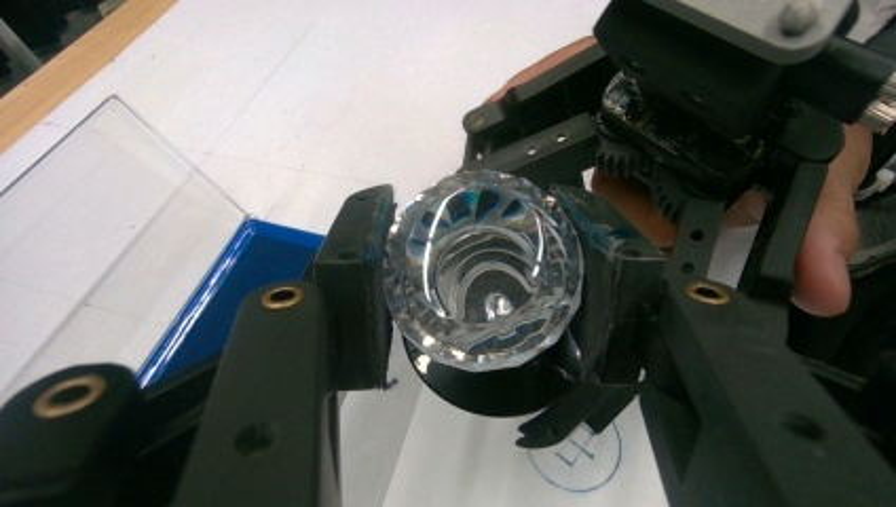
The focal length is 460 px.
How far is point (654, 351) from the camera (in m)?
0.081
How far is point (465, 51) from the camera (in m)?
0.357
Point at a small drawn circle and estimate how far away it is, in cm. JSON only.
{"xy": [577, 465], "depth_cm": 18.9}
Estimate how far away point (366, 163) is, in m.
0.296
